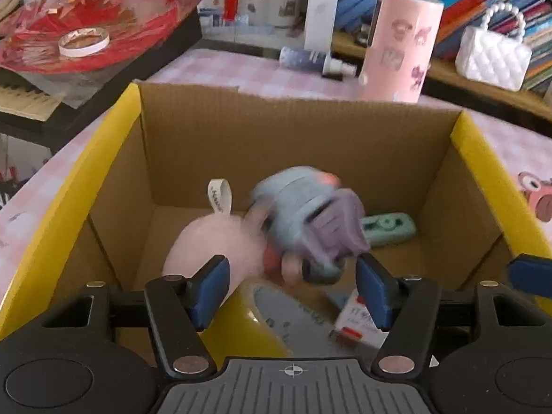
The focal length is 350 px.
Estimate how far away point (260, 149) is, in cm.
24.8
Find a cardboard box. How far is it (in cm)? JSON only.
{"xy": [92, 186], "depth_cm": 15.7}
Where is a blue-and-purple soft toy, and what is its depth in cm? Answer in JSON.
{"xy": [308, 224], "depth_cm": 14.6}
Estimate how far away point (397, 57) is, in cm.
39.3
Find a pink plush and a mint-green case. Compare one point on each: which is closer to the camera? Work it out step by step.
Pink plush: pixel (196, 243), depth ≈ 17.6 cm
Mint-green case: pixel (388, 229), depth ≈ 27.3 cm
Depths: 17.6 < 27.3
Closer to the camera: pink plush
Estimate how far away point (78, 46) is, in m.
0.401
